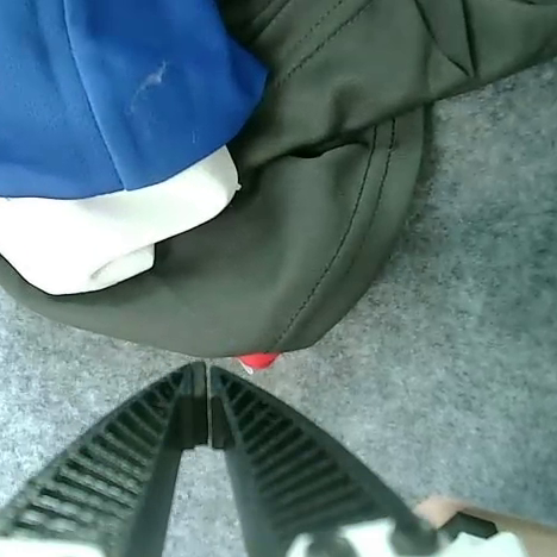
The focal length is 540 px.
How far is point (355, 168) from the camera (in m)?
0.187
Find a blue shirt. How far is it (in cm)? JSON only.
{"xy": [37, 83], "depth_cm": 13.8}
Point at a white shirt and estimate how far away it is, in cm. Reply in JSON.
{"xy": [108, 232], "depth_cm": 18.0}
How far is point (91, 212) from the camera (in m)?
0.176
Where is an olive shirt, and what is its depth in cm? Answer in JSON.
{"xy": [310, 227], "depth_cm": 17.9}
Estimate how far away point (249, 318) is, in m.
0.184
